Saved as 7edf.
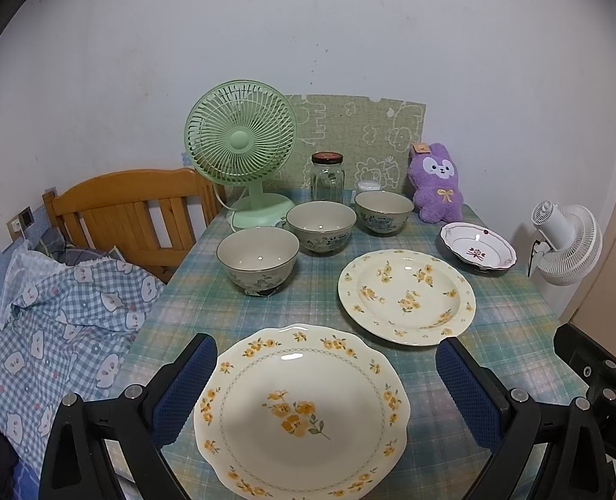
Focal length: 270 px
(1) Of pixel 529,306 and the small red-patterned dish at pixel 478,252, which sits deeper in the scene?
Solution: the small red-patterned dish at pixel 478,252
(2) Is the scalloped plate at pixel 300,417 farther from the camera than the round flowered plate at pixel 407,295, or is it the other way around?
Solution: the round flowered plate
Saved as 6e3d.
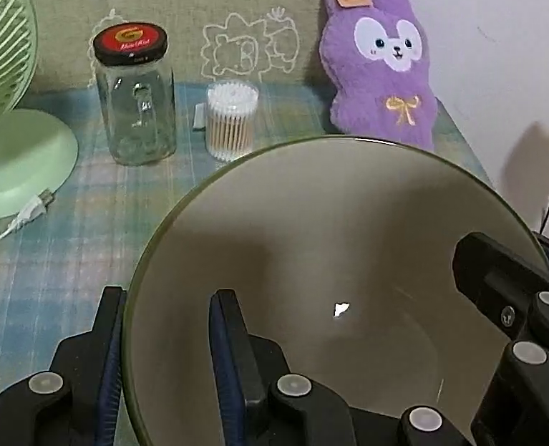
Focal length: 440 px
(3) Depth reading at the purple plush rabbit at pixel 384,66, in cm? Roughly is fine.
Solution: about 45 centimeters
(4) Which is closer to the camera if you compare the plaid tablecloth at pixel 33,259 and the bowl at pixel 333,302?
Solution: the bowl
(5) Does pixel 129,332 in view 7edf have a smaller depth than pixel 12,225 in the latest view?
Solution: no
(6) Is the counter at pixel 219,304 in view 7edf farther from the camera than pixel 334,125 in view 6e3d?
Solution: no
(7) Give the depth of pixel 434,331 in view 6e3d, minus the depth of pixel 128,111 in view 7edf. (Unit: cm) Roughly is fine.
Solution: -44 centimeters
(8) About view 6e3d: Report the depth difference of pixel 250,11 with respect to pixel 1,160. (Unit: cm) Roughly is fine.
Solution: about 8 centimeters
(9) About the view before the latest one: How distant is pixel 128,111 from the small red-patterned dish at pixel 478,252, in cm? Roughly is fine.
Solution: about 103 centimeters
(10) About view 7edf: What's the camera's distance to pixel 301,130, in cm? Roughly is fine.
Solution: about 65 centimeters
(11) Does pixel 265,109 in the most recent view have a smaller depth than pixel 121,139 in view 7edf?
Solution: yes
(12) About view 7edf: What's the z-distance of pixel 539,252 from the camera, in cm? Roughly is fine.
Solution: about 60 centimeters
